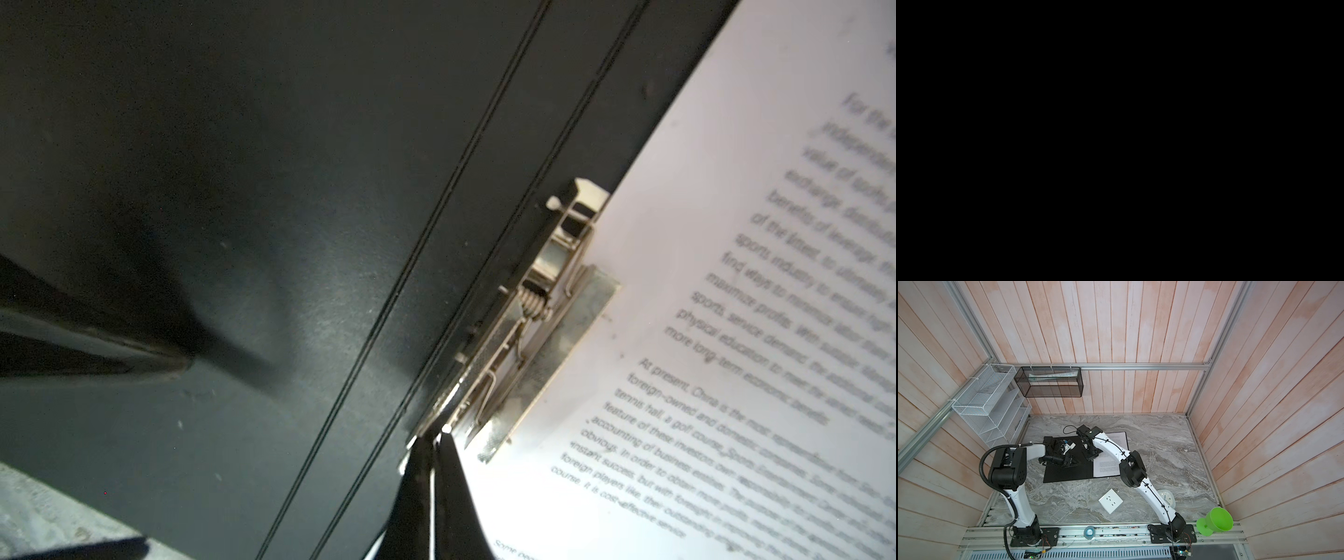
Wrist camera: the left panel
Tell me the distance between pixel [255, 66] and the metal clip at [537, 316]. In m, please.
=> 0.098 metres.
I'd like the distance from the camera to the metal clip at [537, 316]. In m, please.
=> 0.086 metres.
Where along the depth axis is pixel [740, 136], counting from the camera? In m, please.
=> 0.075 metres.
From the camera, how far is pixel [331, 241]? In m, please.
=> 0.094 metres.
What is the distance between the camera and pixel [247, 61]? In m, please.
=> 0.082 metres.
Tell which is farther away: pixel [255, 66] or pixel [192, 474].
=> Pixel [192, 474].
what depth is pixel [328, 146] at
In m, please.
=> 0.086 metres.
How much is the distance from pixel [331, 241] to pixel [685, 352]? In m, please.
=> 0.108 metres.
